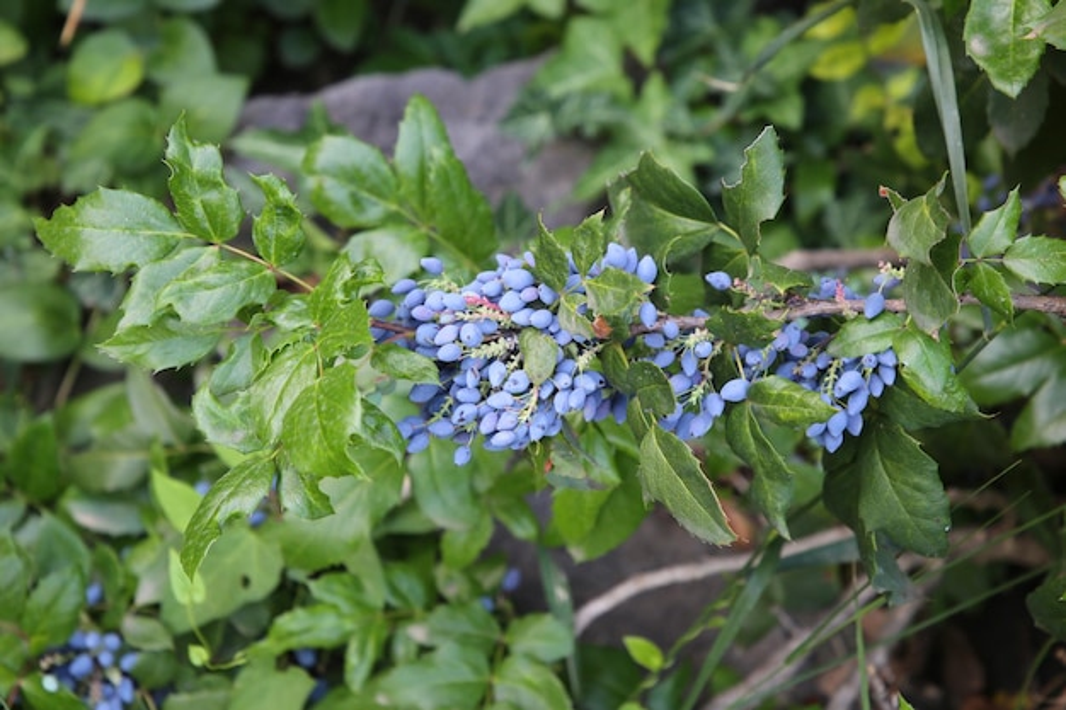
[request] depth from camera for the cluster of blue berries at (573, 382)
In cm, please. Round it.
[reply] Somewhere near 61 centimeters.
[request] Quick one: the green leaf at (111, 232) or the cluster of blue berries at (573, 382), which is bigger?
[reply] The cluster of blue berries comes out bigger.
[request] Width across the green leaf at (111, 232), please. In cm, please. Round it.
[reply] The green leaf at (111, 232): about 3 centimeters.
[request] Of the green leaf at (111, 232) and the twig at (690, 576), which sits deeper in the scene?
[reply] It's the twig.
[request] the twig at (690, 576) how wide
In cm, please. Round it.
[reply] I'd estimate 1 centimeter.
